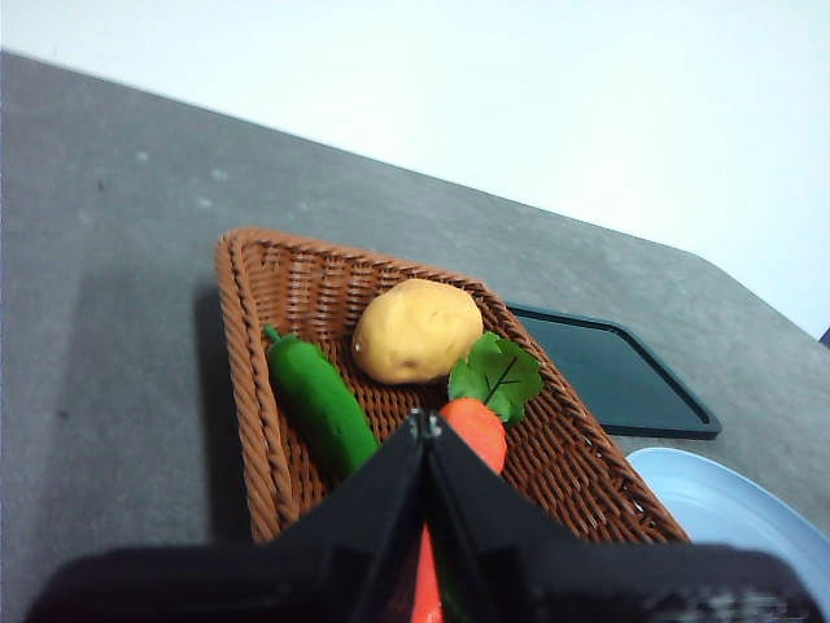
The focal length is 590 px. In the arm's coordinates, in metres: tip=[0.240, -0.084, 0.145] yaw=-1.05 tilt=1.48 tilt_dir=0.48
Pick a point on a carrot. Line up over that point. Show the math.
Carrot: pixel (476, 432)
Spot straight below the gripper: below the image
Offset right in the image ≈ 0.063 m
Offset up in the image ≈ 0.129 m
Image right, in the arm's axes = (cos(yaw), sin(yaw)) = (cos(-1.05), sin(-1.05)) = (0.498, -0.867)
Image up, in the arm's axes = (-sin(yaw), cos(yaw)) = (0.867, 0.498)
Move = offset right · image right + offset up · image up = 0.063 · (0.498, -0.867) + 0.129 · (0.867, 0.498) = (0.143, 0.010) m
Target = tip + move = (0.240, -0.084) + (0.143, 0.010) = (0.383, -0.074) m
Length of the move = √(0.143² + 0.010²) = 0.143 m
Lined up already (within 0.02 m)? 0.143 ≥ 0.02, so no
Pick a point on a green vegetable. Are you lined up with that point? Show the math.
Green vegetable: pixel (320, 401)
Spot straight below the gripper: below the image
Offset right in the image ≈ -0.014 m
Offset up in the image ≈ 0.126 m
Image right, in the arm's axes = (cos(yaw), sin(yaw)) = (cos(-1.05), sin(-1.05)) = (0.498, -0.867)
Image up, in the arm's axes = (-sin(yaw), cos(yaw)) = (0.867, 0.498)
Move = offset right · image right + offset up · image up = -0.014 · (0.498, -0.867) + 0.126 · (0.867, 0.498) = (0.102, 0.075) m
Target = tip + move = (0.240, -0.084) + (0.102, 0.075) = (0.342, -0.009) m
Length of the move = √(0.102² + 0.075²) = 0.127 m
Lined up (within 0.02 m)? 0.127 ≥ 0.02, so no
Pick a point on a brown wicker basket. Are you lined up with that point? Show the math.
Brown wicker basket: pixel (245, 352)
Spot straight below the gripper: below the image
Offset right in the image ≈ -0.053 m
Offset up in the image ≈ 0.107 m
Image right, in the arm's axes = (cos(yaw), sin(yaw)) = (cos(-1.05), sin(-1.05)) = (0.498, -0.867)
Image up, in the arm's axes = (-sin(yaw), cos(yaw)) = (0.867, 0.498)
Move = offset right · image right + offset up · image up = -0.053 · (0.498, -0.867) + 0.107 · (0.867, 0.498) = (0.066, 0.099) m
Target = tip + move = (0.240, -0.084) + (0.066, 0.099) = (0.306, 0.015) m
Length of the move = √(0.066² + 0.099²) = 0.119 m
Lined up (within 0.02 m)? 0.119 ≥ 0.02, so no
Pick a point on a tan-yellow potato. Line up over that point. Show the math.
Tan-yellow potato: pixel (415, 329)
Spot straight below the gripper: below the image
Offset right in the image ≈ 0.024 m
Offset up in the image ≈ 0.185 m
Image right, in the arm's axes = (cos(yaw), sin(yaw)) = (cos(-1.05), sin(-1.05)) = (0.498, -0.867)
Image up, in the arm's axes = (-sin(yaw), cos(yaw)) = (0.867, 0.498)
Move = offset right · image right + offset up · image up = 0.024 · (0.498, -0.867) + 0.185 · (0.867, 0.498) = (0.172, 0.071) m
Target = tip + move = (0.240, -0.084) + (0.172, 0.071) = (0.412, -0.013) m
Length of the move = √(0.172² + 0.071²) = 0.186 m
Lined up already (within 0.02 m)? 0.186 ≥ 0.02, so no
